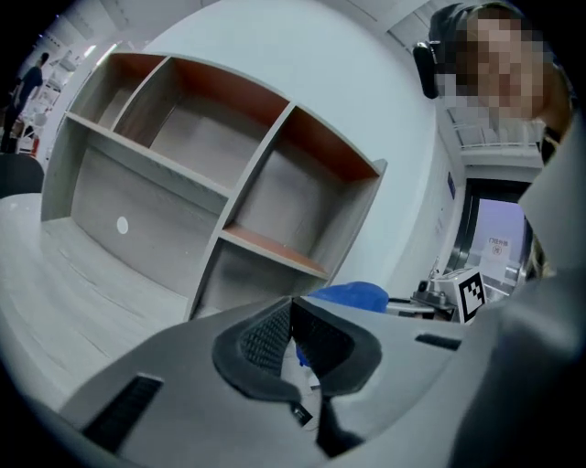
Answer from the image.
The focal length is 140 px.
Prompt: Which object has the greater depth, the point at (186, 271) or the point at (385, 123)?
Response: point at (385, 123)

Prompt: How much distance separates the camera from the point at (407, 291) (cm)?
Response: 80.8

Prompt: depth check: the point at (252, 160) vs the point at (323, 248), which is farther
Response: point at (323, 248)

Prompt: What distance is the point at (329, 166) from the camera at (cm)?
Response: 38.2

Prompt: What's the distance from my viewpoint to the point at (238, 252) (cm)?
Response: 36.4

Prompt: How far is the point at (238, 252) away from the point at (252, 160) (cm)?
Response: 25.0

